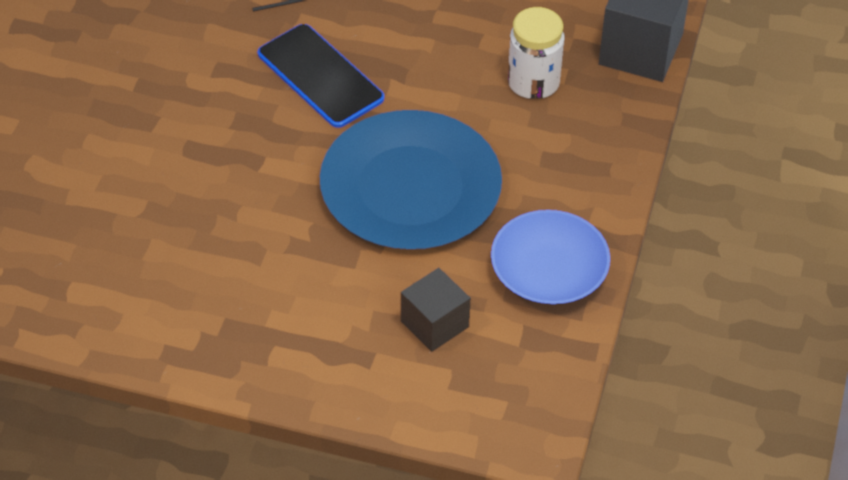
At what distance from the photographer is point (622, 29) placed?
93.18 inches

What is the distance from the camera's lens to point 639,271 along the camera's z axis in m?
3.262

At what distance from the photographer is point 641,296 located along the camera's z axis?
3.231 m

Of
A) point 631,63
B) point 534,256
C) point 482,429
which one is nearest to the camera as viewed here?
point 482,429

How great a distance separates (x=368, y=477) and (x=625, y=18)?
3.098ft

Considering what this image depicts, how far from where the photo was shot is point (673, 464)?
3040 mm

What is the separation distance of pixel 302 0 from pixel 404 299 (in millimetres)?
492

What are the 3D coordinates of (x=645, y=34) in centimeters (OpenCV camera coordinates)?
(25.1, -23.3, 236.0)

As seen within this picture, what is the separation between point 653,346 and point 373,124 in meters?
0.969

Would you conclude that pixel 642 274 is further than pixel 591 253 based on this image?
Yes

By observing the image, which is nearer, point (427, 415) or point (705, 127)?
point (427, 415)

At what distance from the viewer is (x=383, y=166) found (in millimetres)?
2317

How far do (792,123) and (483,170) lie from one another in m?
1.284

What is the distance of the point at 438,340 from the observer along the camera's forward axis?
2.158m

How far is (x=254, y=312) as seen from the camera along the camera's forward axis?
86.36 inches

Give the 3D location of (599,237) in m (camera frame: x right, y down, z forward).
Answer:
(0.188, -0.003, 2.230)

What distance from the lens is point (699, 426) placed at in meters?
3.082
